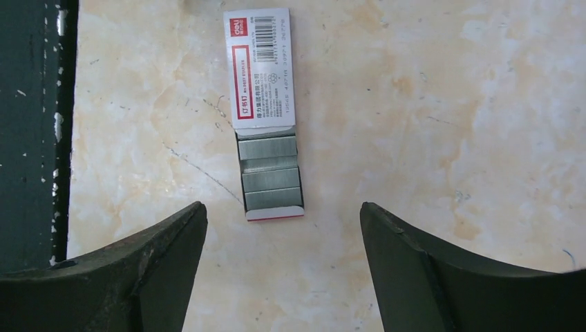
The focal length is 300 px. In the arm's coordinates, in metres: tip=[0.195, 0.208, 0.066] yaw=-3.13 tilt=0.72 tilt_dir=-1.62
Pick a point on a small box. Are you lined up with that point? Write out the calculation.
Small box: at (257, 27)
Going straight down, the gripper lands at: (282, 189)
Gap right in the image: about -0.016 m
Gap up in the image: about 0.097 m
Image right, in the arm's axes = (cos(yaw), sin(yaw)) = (cos(-3.13), sin(-3.13)) = (-1.000, -0.012)
Image up, in the arm's axes = (-sin(yaw), cos(yaw)) = (0.012, -1.000)
Move = gap right * image right + gap up * image up = -0.016 * (-1.000, -0.012) + 0.097 * (0.012, -1.000) = (0.017, -0.097) m
Goal = tip + move = (0.195, 0.208) + (0.017, -0.097) = (0.212, 0.111) m
Distance to move = sqrt(0.017^2 + (-0.097)^2) = 0.098 m
Lined up (within 0.02 m)? 0.098 >= 0.02, so no
